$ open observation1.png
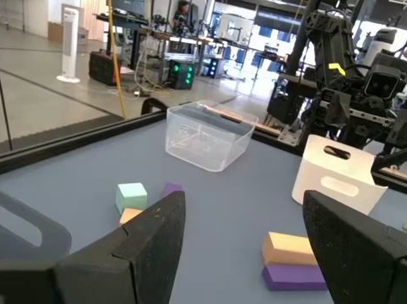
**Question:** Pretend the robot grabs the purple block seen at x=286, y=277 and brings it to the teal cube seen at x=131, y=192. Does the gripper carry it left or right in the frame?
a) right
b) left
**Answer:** b

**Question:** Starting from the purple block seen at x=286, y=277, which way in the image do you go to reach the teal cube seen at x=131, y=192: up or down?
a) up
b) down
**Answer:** a

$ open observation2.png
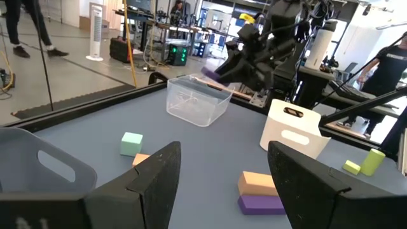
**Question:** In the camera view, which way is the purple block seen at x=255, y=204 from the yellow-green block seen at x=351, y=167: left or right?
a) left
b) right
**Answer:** a

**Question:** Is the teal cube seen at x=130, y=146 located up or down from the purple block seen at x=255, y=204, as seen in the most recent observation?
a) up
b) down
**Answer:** a

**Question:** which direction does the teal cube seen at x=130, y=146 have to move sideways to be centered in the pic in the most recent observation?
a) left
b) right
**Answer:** b

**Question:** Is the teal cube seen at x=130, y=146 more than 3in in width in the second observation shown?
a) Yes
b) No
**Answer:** b

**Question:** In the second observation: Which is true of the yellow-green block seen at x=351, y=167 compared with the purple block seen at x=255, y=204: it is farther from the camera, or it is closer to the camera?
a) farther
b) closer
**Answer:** a

